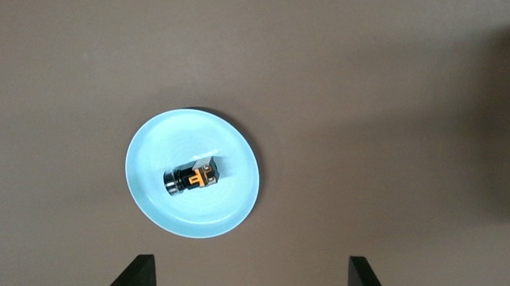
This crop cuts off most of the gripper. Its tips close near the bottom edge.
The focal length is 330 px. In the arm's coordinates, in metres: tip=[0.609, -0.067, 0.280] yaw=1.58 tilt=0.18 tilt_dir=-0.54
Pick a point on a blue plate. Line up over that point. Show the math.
Blue plate: pixel (177, 137)
Going straight down, the gripper lands at: (284, 146)
Offset right in the picture ≈ -0.143 m
Offset up in the picture ≈ 0.014 m
Picture right, in the arm's axes = (cos(yaw), sin(yaw)) = (cos(1.58), sin(1.58)) = (-0.009, 1.000)
Picture up, in the arm's axes = (-sin(yaw), cos(yaw)) = (-1.000, -0.009)
Move = offset right × picture right + offset up × picture up = -0.143 × (-0.009, 1.000) + 0.014 × (-1.000, -0.009) = (-0.013, -0.143) m
Target = tip + move = (0.609, -0.067) + (-0.013, -0.143) = (0.596, -0.210) m
Distance to move = √((-0.013)² + (-0.143)²) = 0.144 m
Lined up before the move (within 0.02 m)? 0.144 ≥ 0.02, so no
